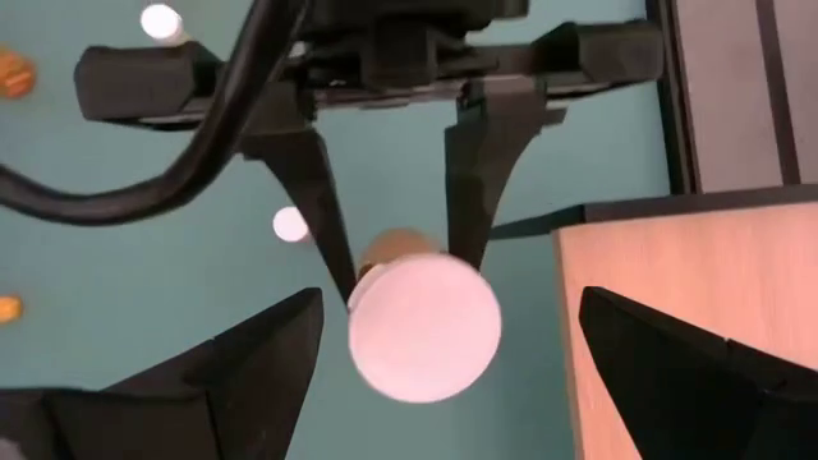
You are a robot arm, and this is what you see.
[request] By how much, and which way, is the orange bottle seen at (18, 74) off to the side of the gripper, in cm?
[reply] Estimate: 33.6 centimetres left.
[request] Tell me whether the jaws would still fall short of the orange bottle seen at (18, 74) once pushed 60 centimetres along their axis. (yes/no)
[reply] no
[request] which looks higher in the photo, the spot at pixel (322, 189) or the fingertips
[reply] In the photo, the spot at pixel (322, 189) appears higher than the fingertips.
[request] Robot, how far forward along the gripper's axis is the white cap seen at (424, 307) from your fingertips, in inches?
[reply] 0.3 inches more.
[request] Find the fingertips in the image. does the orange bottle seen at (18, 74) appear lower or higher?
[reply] The orange bottle seen at (18, 74) is higher in the image.
